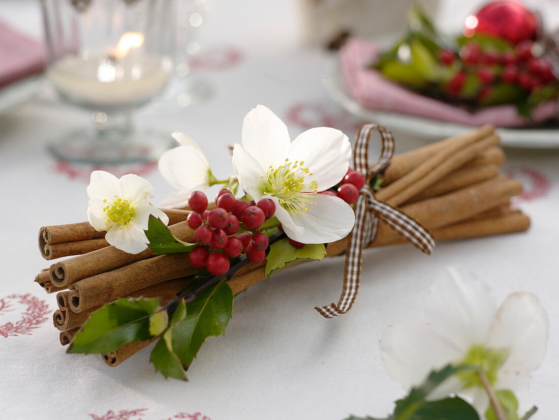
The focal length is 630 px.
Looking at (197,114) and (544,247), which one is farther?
(197,114)

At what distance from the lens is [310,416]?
0.37 metres

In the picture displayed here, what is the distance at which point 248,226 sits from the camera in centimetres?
40

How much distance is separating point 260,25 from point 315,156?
86 cm

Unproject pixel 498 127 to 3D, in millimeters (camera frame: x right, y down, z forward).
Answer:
(264, -100, 759)

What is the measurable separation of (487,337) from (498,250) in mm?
263

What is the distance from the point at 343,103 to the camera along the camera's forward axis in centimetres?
80

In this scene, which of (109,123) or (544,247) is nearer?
(544,247)

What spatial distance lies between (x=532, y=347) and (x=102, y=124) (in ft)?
2.00

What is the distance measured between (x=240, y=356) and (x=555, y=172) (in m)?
0.49

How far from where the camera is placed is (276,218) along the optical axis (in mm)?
432

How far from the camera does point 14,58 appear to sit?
83cm

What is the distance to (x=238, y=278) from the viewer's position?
44 centimetres

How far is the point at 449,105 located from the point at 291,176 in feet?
1.42

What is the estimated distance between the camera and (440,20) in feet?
3.71

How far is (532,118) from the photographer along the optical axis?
2.45ft

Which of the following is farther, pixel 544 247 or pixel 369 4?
pixel 369 4

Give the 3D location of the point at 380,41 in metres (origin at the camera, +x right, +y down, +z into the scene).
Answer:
(0.16, -0.27, 1.01)

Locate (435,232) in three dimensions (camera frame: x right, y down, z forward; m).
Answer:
(0.14, 0.02, 0.56)

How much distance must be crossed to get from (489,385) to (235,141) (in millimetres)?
521

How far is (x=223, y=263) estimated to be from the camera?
393 millimetres

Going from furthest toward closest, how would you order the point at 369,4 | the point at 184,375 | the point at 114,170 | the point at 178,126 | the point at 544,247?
the point at 369,4 → the point at 178,126 → the point at 114,170 → the point at 544,247 → the point at 184,375

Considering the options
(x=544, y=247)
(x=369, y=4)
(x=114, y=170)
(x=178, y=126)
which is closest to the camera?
(x=544, y=247)
